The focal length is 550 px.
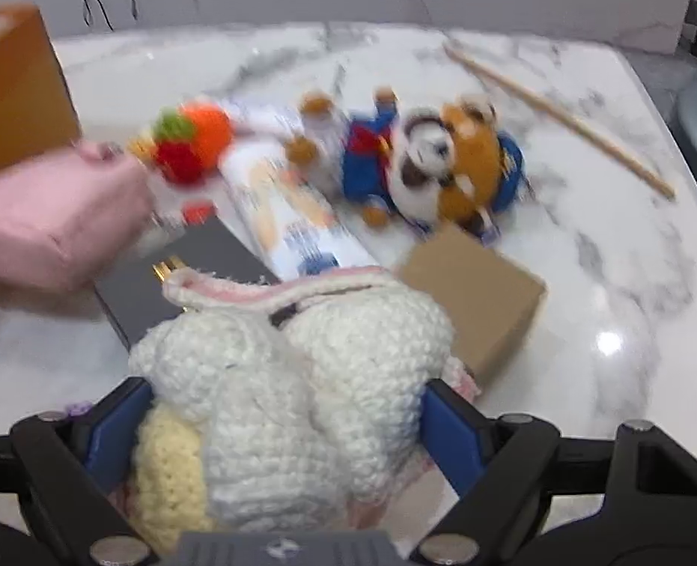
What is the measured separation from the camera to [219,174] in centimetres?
34.8

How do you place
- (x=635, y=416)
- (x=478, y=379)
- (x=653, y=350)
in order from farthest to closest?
(x=653, y=350) → (x=635, y=416) → (x=478, y=379)

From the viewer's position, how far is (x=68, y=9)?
50.18 inches

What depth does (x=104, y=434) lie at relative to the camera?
95mm

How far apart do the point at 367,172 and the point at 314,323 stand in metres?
0.192

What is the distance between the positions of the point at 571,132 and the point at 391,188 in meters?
0.173

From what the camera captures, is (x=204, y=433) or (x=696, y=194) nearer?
(x=204, y=433)

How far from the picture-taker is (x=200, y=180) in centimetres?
34.0

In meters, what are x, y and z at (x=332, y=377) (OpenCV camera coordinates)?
(-0.003, 0.020, 0.116)

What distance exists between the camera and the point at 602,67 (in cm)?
44.6

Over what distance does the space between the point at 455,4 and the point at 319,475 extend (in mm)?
1394

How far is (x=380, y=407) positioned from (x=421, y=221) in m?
0.203

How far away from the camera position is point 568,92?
1.360ft

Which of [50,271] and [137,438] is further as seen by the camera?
[50,271]

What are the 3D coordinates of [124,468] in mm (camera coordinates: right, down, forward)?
(-43, 37, 101)

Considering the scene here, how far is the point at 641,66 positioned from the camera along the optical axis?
4.065 feet

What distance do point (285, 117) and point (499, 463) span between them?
0.324 m

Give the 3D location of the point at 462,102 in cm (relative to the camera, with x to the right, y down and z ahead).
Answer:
(6.6, -10.1, 30.3)

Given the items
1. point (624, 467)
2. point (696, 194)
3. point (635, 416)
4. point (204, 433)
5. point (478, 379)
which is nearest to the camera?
point (624, 467)

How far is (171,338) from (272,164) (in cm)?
22.1

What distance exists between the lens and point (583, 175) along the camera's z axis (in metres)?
0.350

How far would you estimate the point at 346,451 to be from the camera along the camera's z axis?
106mm

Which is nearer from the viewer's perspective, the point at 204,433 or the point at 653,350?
the point at 204,433
